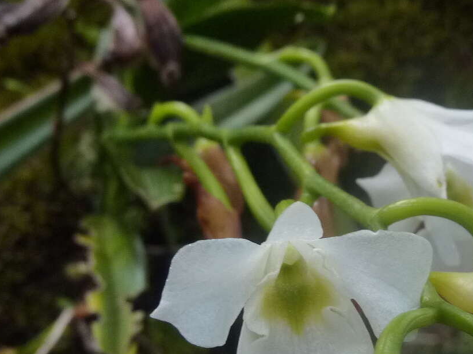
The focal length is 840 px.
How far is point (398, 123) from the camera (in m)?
0.139
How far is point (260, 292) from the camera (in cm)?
12.1
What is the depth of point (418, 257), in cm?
10.7
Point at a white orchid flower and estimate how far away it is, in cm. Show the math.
Pixel: (294, 301)
Endpoints: (153, 316), (424, 280)
Span in the image = √((424 - 153)² + (316 - 280)²) = 273 px
Physical span ≈ 3.8 cm
Distance = focal length · physical span / span in the image = 840 · 3.8 / 273 = 11.7 cm
